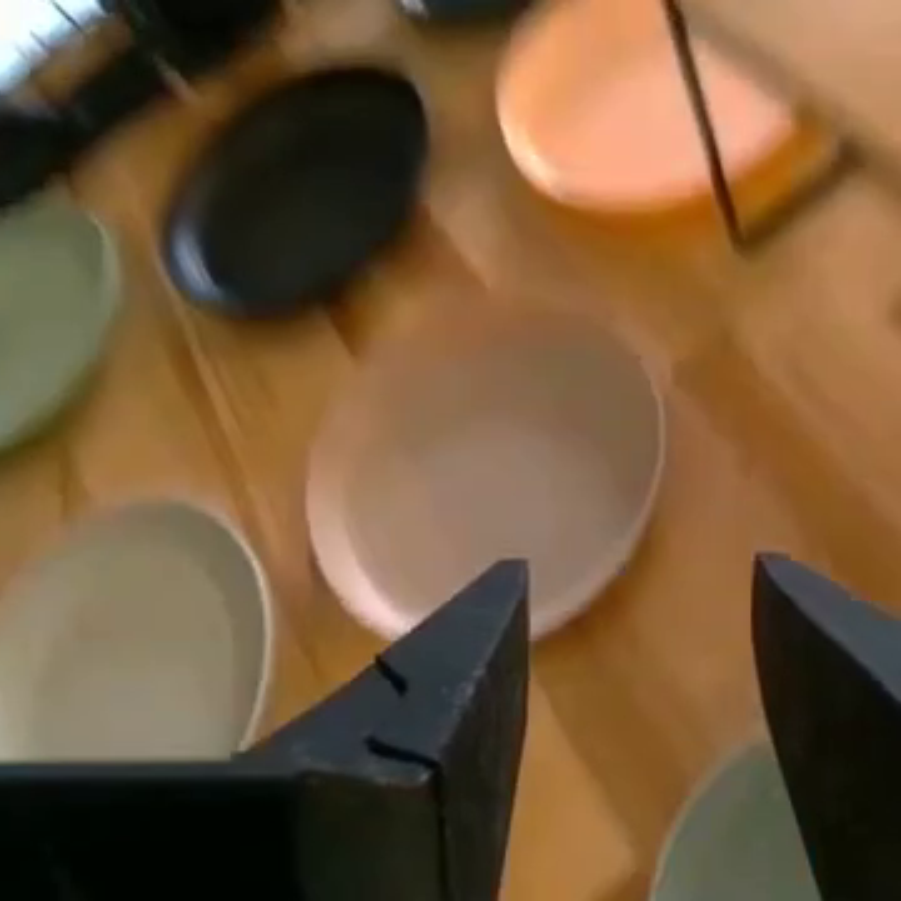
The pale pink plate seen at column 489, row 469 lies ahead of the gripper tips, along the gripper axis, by 28.6 cm.
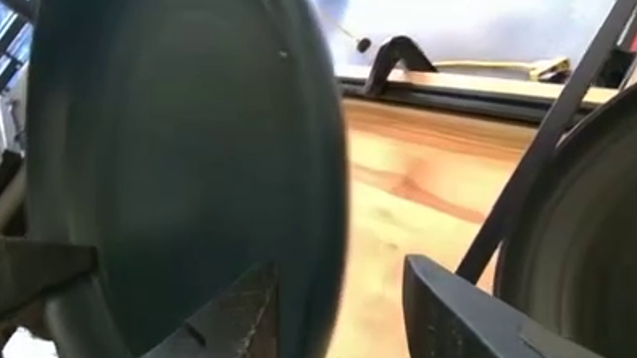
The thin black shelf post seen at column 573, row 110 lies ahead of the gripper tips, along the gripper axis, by 12.0 cm.
